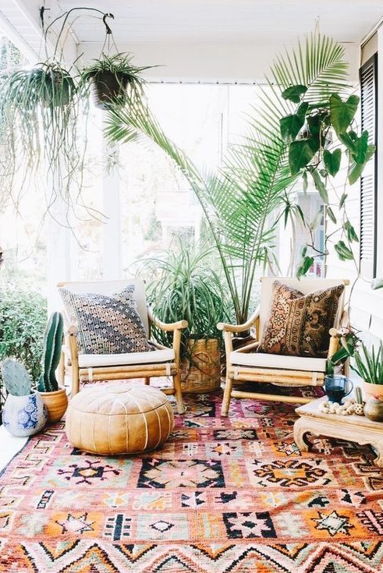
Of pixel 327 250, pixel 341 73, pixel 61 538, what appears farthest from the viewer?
pixel 327 250

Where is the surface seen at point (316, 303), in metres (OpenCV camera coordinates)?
(0.78, 0.11, 3.78)

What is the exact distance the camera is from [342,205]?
3607 mm

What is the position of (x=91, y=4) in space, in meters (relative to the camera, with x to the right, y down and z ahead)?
(-0.65, -1.84, 3.95)

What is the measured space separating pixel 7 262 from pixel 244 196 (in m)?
3.39

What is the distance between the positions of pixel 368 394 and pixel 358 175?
132 cm

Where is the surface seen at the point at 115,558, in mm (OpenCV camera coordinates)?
(-259, 932, 2115)

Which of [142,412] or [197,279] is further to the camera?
[197,279]

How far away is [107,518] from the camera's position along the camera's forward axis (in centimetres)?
241

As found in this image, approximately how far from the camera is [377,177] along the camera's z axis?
164 inches

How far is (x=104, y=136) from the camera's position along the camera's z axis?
14.6 ft

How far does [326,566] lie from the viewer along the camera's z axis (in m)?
2.05

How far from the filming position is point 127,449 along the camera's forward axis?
3.01 meters

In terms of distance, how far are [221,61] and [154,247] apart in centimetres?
241

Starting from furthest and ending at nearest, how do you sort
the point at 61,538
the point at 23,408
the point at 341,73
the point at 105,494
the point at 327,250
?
the point at 327,250 > the point at 341,73 > the point at 23,408 > the point at 105,494 > the point at 61,538

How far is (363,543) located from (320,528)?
0.17m

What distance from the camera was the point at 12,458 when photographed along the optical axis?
306cm

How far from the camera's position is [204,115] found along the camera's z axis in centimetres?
760

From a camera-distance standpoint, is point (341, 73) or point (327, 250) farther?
point (327, 250)

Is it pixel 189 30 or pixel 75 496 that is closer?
pixel 75 496

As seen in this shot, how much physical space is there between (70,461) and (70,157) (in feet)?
5.90

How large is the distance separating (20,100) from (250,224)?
6.02 ft

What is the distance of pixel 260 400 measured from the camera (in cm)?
403
